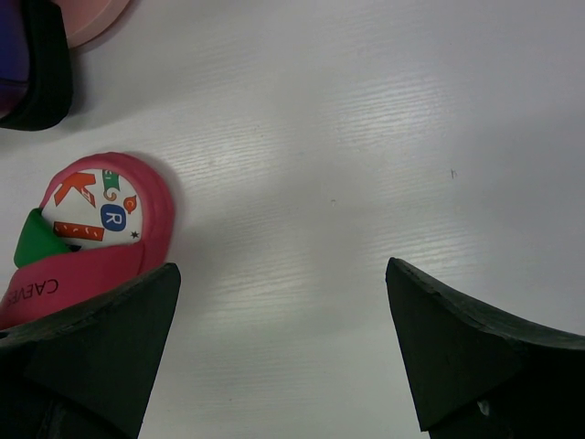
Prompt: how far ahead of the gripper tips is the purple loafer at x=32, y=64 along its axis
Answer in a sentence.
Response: The forward distance from the fingertips along the approach axis to the purple loafer at x=32, y=64 is 14.8 centimetres.

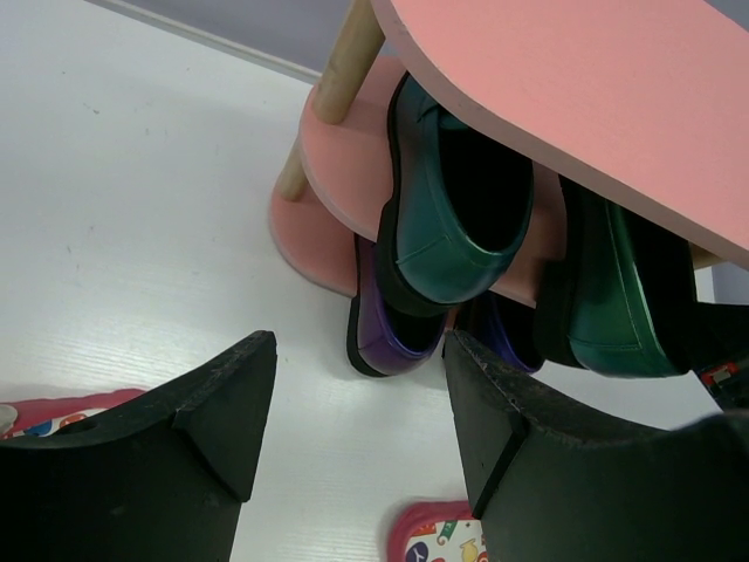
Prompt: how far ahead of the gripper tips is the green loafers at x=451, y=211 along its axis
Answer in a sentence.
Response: The forward distance from the fingertips along the approach axis to the green loafers at x=451, y=211 is 12.9 centimetres.

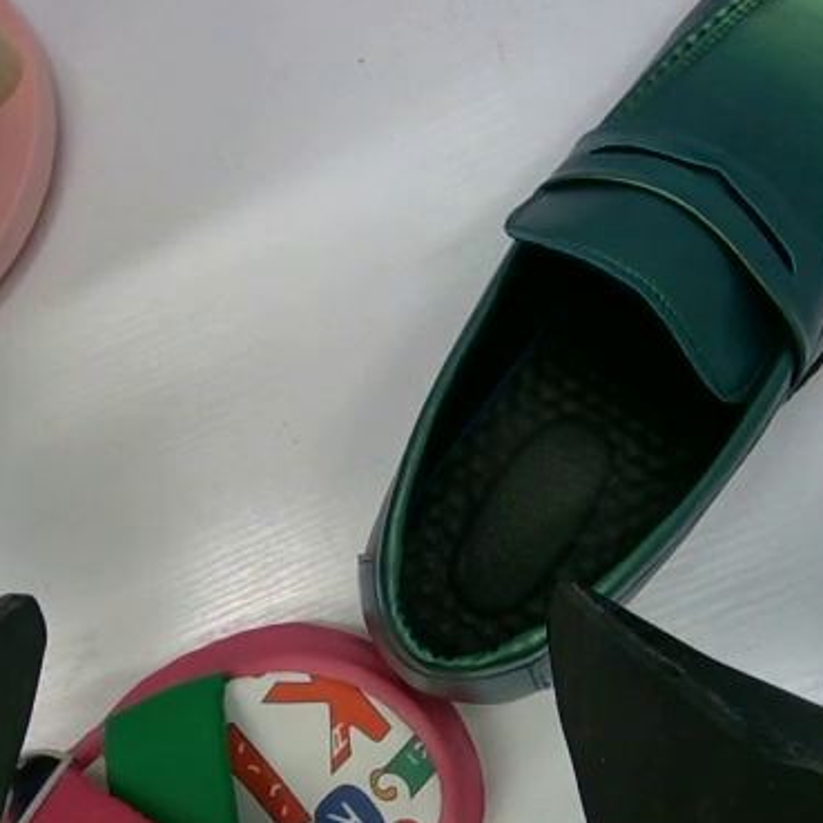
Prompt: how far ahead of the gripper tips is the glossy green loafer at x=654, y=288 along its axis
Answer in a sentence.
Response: The forward distance from the fingertips along the approach axis to the glossy green loafer at x=654, y=288 is 10.1 centimetres.

